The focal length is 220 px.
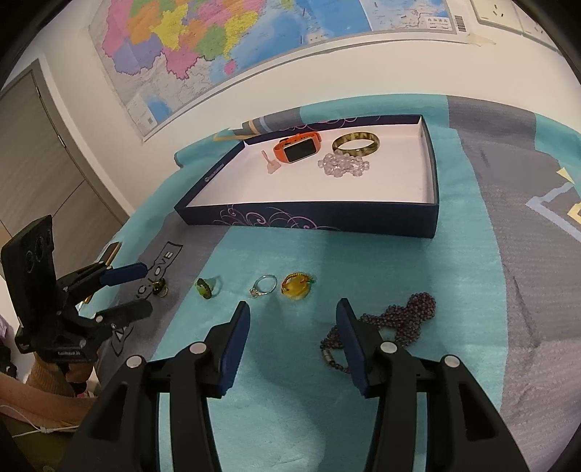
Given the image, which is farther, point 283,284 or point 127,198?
point 127,198

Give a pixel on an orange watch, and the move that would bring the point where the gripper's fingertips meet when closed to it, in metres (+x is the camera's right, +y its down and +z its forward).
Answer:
(299, 147), offset (0.008, -0.171, 0.139)

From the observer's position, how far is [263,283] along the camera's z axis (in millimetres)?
169

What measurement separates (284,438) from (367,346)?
0.074m

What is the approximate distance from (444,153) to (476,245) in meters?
0.134

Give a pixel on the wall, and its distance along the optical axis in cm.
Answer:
[266,97], 35.7 cm

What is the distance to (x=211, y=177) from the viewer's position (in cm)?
31.3

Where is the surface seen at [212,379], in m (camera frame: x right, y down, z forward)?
(-0.026, 0.042, 0.061)

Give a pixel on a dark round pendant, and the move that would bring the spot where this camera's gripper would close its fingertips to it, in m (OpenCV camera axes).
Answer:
[159,287], offset (-0.146, 0.003, 0.080)

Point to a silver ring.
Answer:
[263,285]

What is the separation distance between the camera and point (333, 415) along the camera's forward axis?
9.1 centimetres

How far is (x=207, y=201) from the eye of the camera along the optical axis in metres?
0.292

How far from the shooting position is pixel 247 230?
22.3 centimetres

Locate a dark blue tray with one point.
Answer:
[431, 171]

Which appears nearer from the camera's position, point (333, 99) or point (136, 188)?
point (333, 99)

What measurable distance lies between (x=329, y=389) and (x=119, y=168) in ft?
4.239

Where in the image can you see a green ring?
(205, 289)

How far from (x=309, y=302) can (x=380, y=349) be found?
7.3 centimetres

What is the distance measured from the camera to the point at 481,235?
0.120 meters

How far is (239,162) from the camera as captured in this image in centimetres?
34.8

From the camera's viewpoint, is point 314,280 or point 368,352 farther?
point 314,280

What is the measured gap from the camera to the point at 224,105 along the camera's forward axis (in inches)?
15.77

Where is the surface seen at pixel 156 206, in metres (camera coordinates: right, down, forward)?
(-0.290, -0.097, 0.407)
